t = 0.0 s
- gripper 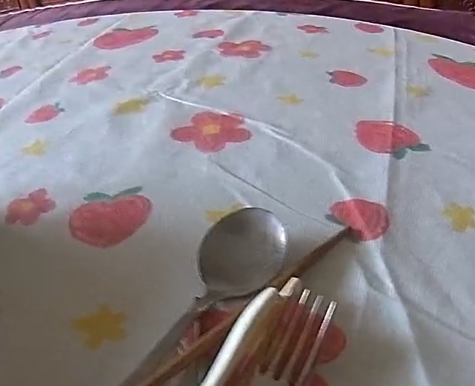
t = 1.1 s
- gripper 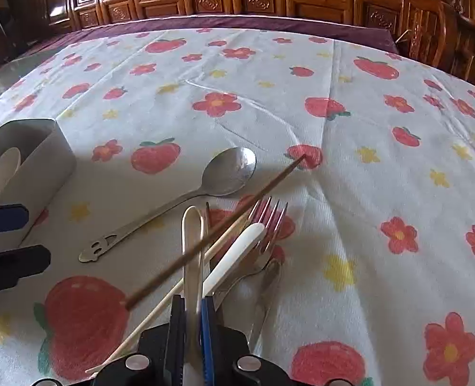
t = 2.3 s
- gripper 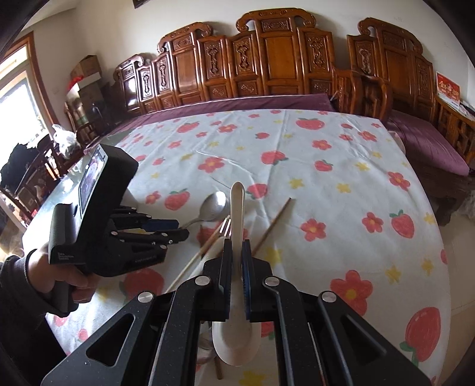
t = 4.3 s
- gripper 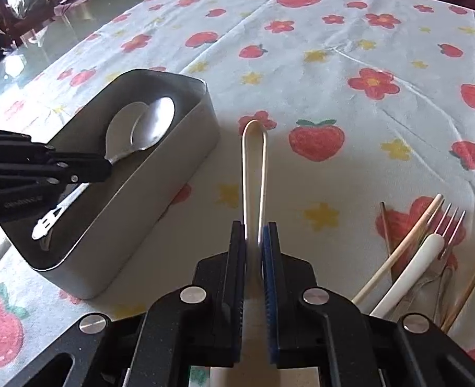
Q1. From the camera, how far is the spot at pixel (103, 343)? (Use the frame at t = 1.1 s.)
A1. ~0.157 m

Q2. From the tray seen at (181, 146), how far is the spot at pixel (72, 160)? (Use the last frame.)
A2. ~0.087 m

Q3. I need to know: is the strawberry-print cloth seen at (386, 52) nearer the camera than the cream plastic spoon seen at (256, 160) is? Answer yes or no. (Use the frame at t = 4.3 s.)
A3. No

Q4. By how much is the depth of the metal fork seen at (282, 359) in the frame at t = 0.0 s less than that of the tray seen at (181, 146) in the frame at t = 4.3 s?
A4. 0.072 m

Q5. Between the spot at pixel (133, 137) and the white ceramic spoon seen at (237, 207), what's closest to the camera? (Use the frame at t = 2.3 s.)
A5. The white ceramic spoon seen at (237, 207)

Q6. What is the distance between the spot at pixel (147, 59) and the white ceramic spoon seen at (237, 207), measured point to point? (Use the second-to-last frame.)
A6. ~1.799 m

